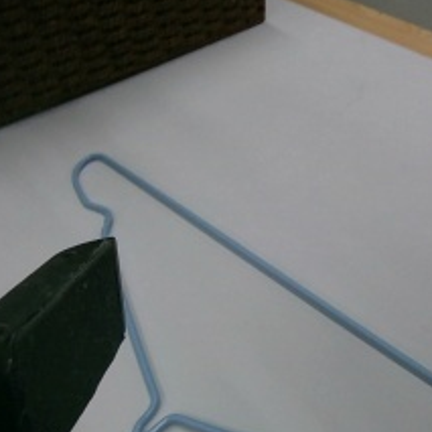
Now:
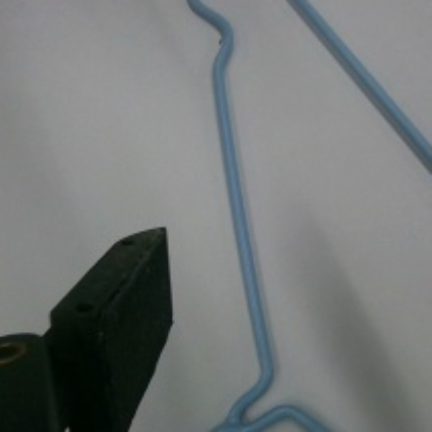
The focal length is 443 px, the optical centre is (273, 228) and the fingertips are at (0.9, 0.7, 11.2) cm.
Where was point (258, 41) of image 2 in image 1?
[133, 218]
